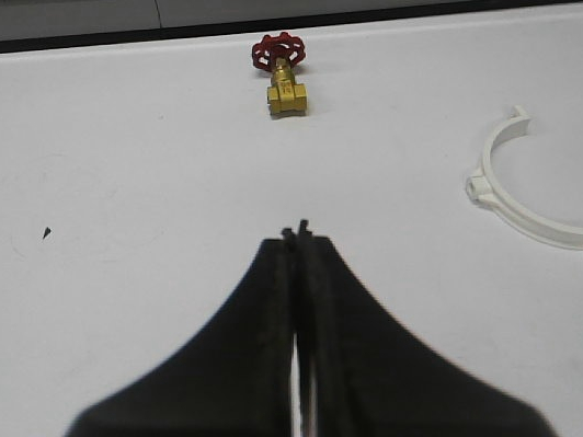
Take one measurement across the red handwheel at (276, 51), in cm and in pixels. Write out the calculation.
Physical span ≈ 4.9 cm
Edges: (253, 56), (303, 46)
Apparent span = √((303 − 253)² + (56 − 46)²) = 51 px
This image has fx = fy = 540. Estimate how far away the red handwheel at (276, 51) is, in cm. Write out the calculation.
Depth = focal length × physical span / apparent span = 540 × 4.9 / 51 = 51.9 cm
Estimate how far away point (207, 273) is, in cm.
38.2
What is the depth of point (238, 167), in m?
0.450
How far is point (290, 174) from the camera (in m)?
0.443
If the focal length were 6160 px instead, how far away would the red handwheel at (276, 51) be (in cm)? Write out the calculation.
Depth = focal length × physical span / apparent span = 6160 × 4.9 / 51 = 591.8 cm
